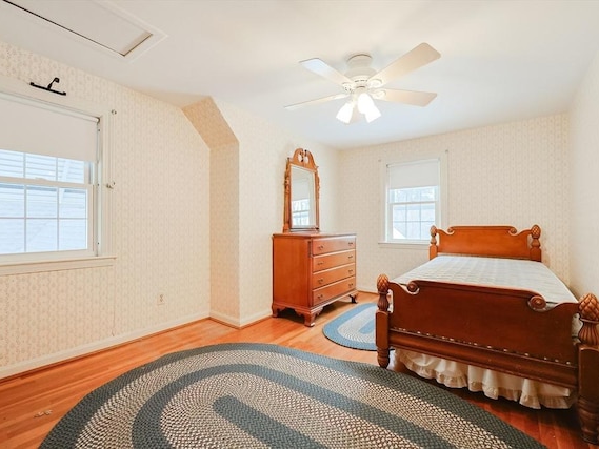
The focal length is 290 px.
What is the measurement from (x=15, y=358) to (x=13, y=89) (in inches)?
77.8

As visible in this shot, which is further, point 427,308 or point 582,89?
point 582,89

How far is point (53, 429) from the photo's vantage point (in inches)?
60.7

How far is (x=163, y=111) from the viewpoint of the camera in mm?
3013

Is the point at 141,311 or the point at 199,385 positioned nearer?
the point at 199,385

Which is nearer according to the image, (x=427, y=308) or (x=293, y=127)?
(x=427, y=308)

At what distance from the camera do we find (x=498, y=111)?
3396 mm

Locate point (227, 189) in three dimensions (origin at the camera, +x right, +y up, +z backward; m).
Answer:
(-0.83, 0.40, -3.33)

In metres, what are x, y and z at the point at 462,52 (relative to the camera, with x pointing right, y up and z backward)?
(1.18, 1.26, -2.19)

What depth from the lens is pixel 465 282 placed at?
2.12m

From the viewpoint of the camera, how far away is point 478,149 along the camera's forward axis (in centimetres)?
397

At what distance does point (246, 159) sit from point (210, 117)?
588 millimetres

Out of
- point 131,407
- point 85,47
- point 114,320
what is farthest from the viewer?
point 114,320

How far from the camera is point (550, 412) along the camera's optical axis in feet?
6.00

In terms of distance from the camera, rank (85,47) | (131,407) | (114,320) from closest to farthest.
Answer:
(131,407)
(85,47)
(114,320)

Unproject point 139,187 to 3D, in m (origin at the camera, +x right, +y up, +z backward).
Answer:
(-1.59, 0.37, -2.83)

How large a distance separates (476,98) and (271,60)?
212 centimetres

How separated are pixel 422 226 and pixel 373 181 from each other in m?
1.03

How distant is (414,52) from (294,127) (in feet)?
7.70

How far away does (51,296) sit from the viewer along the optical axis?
225 centimetres

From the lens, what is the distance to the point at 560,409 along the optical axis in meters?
1.85

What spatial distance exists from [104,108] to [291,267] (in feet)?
8.03

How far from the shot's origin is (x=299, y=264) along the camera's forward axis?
3410mm
